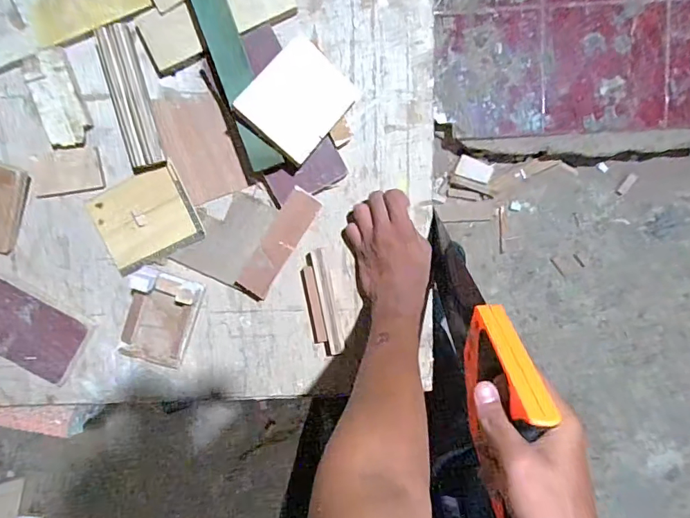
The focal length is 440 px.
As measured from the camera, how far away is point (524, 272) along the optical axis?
1.274m

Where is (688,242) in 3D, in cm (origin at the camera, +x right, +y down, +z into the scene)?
(97.2, -4.6, 125.8)

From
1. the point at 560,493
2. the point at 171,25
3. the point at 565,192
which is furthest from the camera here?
the point at 565,192

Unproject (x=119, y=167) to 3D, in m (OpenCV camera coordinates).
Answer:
(-0.279, -0.112, 0.549)

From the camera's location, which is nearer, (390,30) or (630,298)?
(390,30)

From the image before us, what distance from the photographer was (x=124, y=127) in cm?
53.5

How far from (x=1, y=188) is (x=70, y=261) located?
11.0cm

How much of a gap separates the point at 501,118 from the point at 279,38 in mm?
777

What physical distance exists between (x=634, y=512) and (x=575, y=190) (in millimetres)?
1026

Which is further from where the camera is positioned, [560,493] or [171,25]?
[171,25]

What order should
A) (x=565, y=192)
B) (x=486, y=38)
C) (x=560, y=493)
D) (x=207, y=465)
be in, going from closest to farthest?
(x=560, y=493) → (x=486, y=38) → (x=565, y=192) → (x=207, y=465)

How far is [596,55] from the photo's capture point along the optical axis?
1092mm

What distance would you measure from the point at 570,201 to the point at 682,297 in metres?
0.441

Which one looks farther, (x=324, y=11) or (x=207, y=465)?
(x=207, y=465)

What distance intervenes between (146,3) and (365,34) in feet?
0.826

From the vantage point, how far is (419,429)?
0.342 metres

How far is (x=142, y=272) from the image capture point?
1.733ft

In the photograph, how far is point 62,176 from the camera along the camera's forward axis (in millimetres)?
539

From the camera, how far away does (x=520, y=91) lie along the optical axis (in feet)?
3.630

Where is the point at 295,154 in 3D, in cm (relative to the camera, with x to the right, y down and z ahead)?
(-5.4, -11.6, 49.0)

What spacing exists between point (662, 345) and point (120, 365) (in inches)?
55.83

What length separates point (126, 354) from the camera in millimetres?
565

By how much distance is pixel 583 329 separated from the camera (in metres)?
1.278
